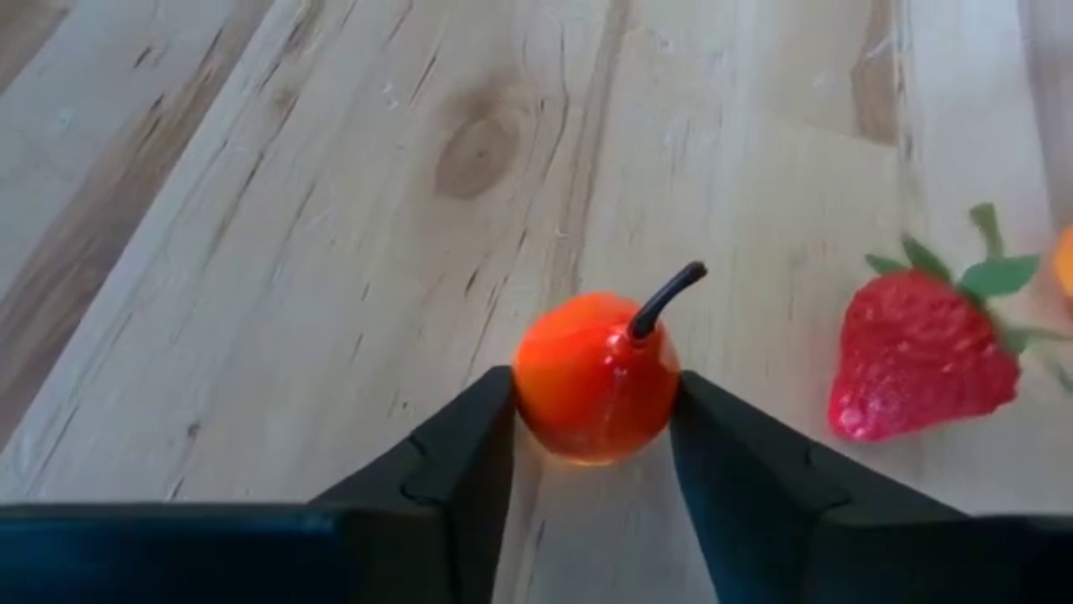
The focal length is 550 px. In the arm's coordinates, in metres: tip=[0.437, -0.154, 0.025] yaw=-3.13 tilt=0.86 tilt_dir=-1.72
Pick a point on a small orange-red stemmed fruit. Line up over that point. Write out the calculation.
Small orange-red stemmed fruit: at (594, 373)
Going straight down, the gripper lands at: (590, 401)
Offset right in the image ≈ -0.004 m
Offset up in the image ≈ -0.002 m
Image right, in the arm's axes = (cos(yaw), sin(yaw)) = (cos(-3.13), sin(-3.13)) = (-1.000, -0.012)
Image up, in the arm's axes = (-sin(yaw), cos(yaw)) = (0.012, -1.000)
Move = offset right × image right + offset up × image up = -0.004 × (-1.000, -0.012) + (-0.002) × (0.012, -1.000) = (0.004, 0.002) m
Target = tip + move = (0.437, -0.154) + (0.004, 0.002) = (0.441, -0.152) m
Length of the move = √(0.004² + 0.002²) = 0.004 m
Lined up to begin with (within 0.02 m)? 0.004 < 0.02, so yes
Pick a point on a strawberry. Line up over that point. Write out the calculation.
Strawberry: at (926, 354)
Going straight down, the gripper lands at: (590, 401)
Offset right in the image ≈ 0.058 m
Offset up in the image ≈ 0.003 m
Image right, in the arm's axes = (cos(yaw), sin(yaw)) = (cos(-3.13), sin(-3.13)) = (-1.000, -0.012)
Image up, in the arm's axes = (-sin(yaw), cos(yaw)) = (0.012, -1.000)
Move = offset right × image right + offset up × image up = 0.058 × (-1.000, -0.012) + 0.003 × (0.012, -1.000) = (-0.058, -0.004) m
Target = tip + move = (0.437, -0.154) + (-0.058, -0.004) = (0.379, -0.158) m
Length of the move = √((-0.058)² + (-0.004)²) = 0.058 m
Lined up to begin with (within 0.02 m)? 0.058 ≥ 0.02, so no
